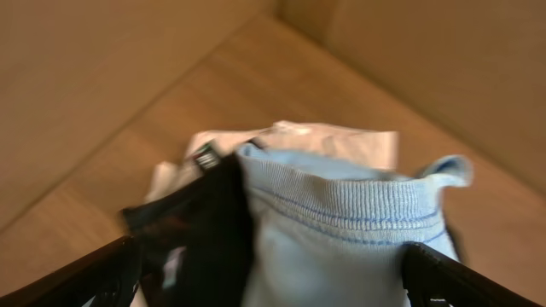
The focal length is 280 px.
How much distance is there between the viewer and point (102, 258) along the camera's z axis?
0.075 m

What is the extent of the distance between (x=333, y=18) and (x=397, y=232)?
14.75 inches

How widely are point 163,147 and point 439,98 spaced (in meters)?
0.375

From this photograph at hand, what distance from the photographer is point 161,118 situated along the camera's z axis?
0.353 metres

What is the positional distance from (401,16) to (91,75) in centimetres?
34.5

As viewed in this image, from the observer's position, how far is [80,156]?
0.996 feet

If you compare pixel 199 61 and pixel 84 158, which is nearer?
pixel 84 158

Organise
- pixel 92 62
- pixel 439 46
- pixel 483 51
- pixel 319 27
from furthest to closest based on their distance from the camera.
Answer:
pixel 319 27 > pixel 439 46 > pixel 483 51 > pixel 92 62

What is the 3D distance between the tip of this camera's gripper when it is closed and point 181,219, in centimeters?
13.5

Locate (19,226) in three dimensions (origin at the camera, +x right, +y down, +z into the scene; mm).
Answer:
(-263, 74, 283)

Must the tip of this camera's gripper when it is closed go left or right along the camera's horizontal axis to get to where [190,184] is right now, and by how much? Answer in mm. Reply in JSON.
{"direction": "left", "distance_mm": 65}

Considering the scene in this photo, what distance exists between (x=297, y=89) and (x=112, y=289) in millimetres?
362

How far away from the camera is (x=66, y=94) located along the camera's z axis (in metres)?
0.237

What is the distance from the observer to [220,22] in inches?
14.30

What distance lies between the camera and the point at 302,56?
43.1 centimetres

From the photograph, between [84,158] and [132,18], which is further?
[84,158]

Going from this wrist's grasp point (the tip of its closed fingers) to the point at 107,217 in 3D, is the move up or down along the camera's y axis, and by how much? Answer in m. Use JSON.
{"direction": "down", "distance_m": 0.036}

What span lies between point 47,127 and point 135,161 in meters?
0.098

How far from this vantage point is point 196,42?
0.348 metres

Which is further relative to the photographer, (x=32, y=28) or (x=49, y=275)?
(x=32, y=28)

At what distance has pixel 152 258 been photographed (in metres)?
0.201

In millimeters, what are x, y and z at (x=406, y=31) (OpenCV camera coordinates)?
(166, -153, 345)

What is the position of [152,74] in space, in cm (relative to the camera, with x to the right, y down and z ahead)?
(-13.9, -9.1, 31.5)

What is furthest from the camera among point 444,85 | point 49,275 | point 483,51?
point 444,85

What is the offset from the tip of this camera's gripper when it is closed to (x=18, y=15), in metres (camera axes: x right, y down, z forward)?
(-0.159, -0.120, 0.077)

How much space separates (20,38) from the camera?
0.594 ft

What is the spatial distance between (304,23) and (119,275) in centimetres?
43.3
